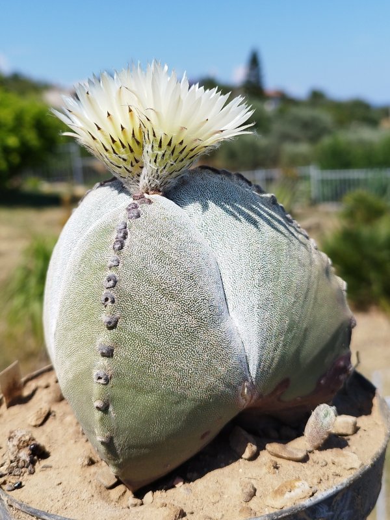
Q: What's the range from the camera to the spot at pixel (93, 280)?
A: 25.1cm
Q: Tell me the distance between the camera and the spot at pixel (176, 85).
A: 25.5cm
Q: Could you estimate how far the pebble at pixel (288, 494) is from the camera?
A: 25.2cm
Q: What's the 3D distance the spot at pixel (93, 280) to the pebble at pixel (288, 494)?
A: 9.6cm
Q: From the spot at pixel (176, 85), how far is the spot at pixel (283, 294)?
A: 8.1cm
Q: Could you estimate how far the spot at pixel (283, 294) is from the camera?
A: 26.8cm
